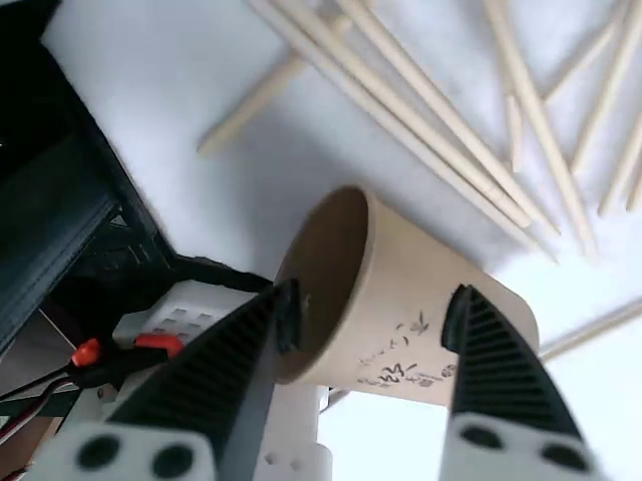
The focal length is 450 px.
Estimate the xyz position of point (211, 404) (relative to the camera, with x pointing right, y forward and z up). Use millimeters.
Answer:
(-23, 88, -32)

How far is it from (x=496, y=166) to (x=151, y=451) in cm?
14.5

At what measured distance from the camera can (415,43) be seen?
148 millimetres

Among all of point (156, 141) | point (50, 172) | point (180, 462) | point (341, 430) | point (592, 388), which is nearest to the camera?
point (180, 462)

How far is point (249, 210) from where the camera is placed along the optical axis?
18.8 cm

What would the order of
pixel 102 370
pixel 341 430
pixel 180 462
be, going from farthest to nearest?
1. pixel 341 430
2. pixel 102 370
3. pixel 180 462

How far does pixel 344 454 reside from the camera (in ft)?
0.954

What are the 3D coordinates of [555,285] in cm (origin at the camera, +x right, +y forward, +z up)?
(10.0, 20.2, -2.0)

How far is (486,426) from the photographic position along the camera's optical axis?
7.9 cm

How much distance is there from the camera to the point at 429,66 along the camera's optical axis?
152 mm

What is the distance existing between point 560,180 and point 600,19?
2.17 inches

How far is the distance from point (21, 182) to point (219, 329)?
85 millimetres

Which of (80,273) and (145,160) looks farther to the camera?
(80,273)

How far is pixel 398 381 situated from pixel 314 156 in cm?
8.7

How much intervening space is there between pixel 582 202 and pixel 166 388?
0.164m

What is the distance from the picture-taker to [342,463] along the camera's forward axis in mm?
298

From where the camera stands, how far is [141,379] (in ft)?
0.678

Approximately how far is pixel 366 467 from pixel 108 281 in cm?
20.2

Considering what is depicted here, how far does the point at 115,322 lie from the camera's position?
0.224m

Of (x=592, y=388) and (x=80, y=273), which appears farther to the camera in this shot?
(x=592, y=388)

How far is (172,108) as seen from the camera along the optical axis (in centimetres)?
16.5

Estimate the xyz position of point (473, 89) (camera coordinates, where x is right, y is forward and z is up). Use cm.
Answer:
(4.9, 15.5, 5.2)

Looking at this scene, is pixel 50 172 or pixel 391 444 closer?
pixel 50 172
